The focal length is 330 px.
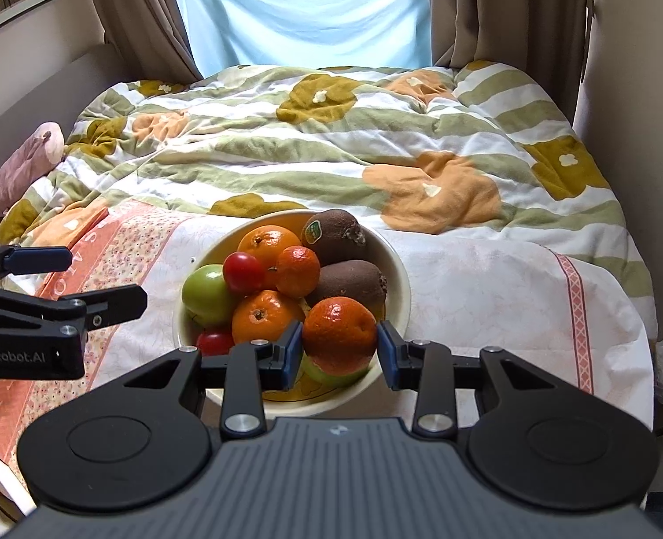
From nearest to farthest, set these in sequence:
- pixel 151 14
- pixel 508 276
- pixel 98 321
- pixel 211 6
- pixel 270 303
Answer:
pixel 98 321 → pixel 270 303 → pixel 508 276 → pixel 151 14 → pixel 211 6

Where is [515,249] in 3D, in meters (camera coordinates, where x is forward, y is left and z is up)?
(0.299, -0.189, 0.019)

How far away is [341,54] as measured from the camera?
1204 millimetres

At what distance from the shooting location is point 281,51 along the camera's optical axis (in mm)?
1242

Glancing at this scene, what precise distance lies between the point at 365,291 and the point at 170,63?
1.59 meters

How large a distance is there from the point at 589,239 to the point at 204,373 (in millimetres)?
606

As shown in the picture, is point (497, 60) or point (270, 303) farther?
point (497, 60)

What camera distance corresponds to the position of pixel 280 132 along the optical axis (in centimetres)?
80.3

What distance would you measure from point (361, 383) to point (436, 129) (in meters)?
0.67

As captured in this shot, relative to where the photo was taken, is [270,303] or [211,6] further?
[211,6]

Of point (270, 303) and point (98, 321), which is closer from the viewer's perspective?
point (98, 321)

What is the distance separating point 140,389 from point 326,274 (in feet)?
0.66

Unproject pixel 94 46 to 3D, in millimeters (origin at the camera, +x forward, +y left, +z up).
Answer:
(1002, 1178, 1066)

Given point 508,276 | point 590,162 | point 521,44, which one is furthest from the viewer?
point 521,44

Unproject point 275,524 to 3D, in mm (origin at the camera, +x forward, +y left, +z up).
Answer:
(36, 8, -36)

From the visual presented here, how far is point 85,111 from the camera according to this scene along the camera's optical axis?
0.97 meters

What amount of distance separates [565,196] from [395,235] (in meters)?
0.48

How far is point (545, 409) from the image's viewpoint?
0.06m

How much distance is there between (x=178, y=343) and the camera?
24.1 centimetres

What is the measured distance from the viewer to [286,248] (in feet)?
0.88

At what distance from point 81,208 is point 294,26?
113.2 cm

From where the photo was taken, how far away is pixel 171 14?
1.03 meters

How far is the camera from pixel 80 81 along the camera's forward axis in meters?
0.96
